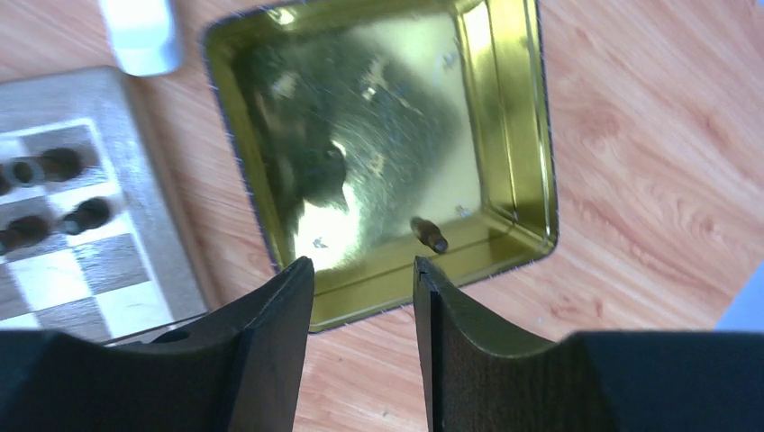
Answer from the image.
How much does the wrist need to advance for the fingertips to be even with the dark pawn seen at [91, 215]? 0.042 meters or so.
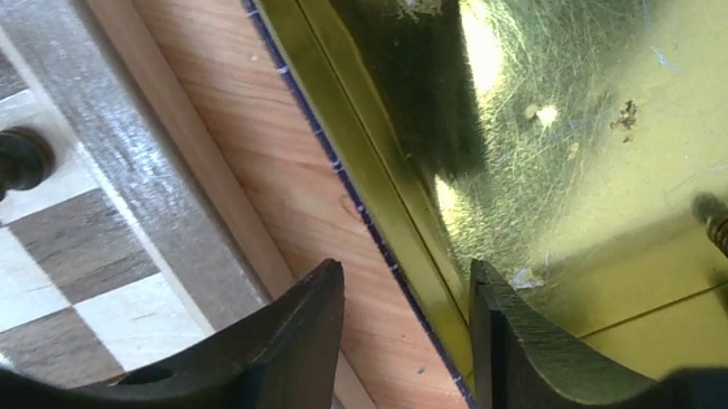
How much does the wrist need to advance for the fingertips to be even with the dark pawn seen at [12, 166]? 0.012 meters or so.
